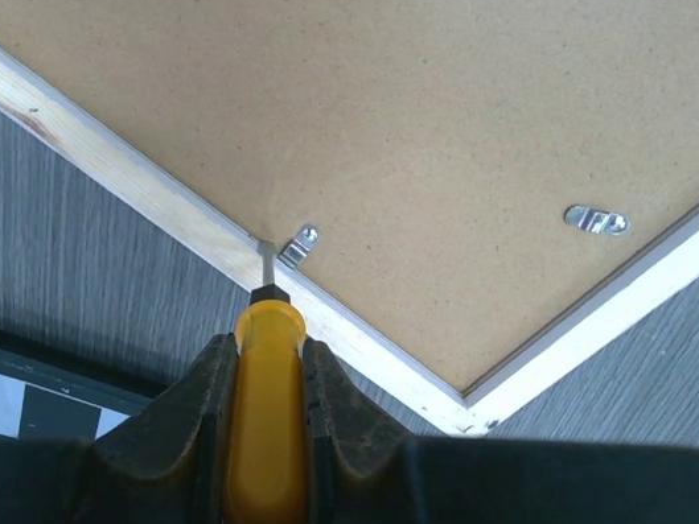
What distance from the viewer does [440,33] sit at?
0.188 metres

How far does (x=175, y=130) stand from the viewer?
0.199 meters

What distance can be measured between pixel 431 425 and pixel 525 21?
0.556ft

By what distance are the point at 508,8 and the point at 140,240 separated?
15.6 cm

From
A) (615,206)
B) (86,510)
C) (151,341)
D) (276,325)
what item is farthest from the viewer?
(151,341)

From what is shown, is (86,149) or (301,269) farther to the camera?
(301,269)

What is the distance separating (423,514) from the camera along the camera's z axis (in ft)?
0.104

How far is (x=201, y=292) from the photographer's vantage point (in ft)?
0.777

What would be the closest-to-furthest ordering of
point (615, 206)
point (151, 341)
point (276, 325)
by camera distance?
1. point (276, 325)
2. point (615, 206)
3. point (151, 341)

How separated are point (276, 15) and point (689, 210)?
0.157 m

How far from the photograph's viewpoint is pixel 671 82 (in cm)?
19.6

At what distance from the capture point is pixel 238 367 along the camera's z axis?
0.378 ft

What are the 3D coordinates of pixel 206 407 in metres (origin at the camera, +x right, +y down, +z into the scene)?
(-0.023, 0.024, 0.090)

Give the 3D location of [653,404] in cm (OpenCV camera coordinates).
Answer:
(13.0, 6.2, 26.3)

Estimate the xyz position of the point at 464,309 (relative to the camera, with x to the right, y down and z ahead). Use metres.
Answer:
(0.044, 0.019, 0.232)

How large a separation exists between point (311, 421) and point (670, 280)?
17.5 cm

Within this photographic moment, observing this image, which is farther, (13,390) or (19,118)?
(13,390)

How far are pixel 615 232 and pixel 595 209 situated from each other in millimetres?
13

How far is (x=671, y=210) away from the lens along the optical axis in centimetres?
21.5

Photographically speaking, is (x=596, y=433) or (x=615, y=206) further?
(x=596, y=433)

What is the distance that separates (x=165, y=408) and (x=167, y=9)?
14.7cm

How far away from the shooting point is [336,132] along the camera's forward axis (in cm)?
20.1

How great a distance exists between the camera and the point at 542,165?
0.207m
